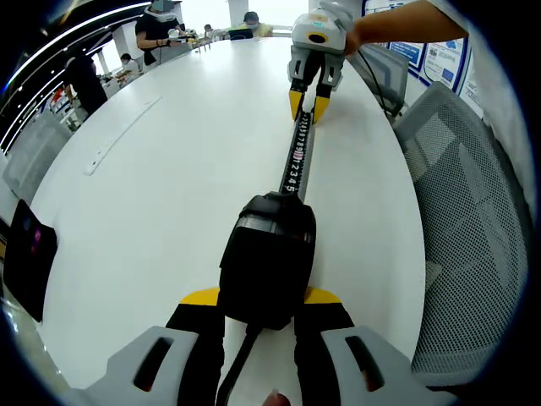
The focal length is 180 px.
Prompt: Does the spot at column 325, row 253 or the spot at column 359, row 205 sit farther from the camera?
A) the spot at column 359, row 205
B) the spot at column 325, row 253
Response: A

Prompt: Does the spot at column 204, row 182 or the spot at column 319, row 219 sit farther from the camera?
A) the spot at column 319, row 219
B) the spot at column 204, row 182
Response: B

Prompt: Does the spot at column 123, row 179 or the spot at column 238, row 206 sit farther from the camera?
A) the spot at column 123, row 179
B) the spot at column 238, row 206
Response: A

